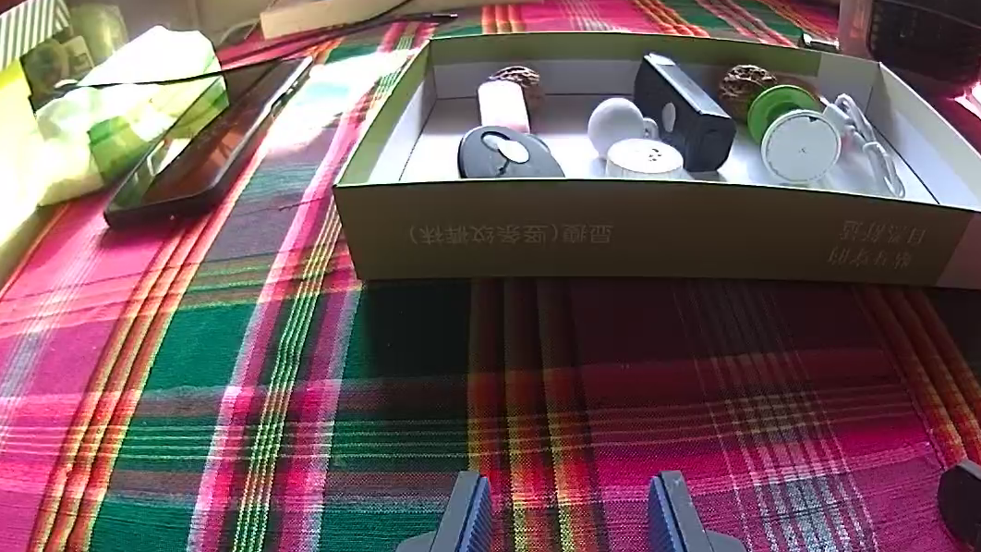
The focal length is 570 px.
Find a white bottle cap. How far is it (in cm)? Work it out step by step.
Pixel: (627, 160)
Edge pixels: (606, 158), (682, 158)
Span in the image = 682 - 606 = 76 px
Actual span: about 2.7 cm
Distance = focal length * actual span / span in the image = 570 * 2.7 / 76 = 20.2 cm
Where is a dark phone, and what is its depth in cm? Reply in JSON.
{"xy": [197, 160], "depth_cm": 24.0}
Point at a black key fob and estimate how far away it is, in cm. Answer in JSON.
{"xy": [494, 152], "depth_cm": 18.2}
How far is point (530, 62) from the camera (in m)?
0.255
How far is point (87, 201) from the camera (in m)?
0.231
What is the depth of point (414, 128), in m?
0.231
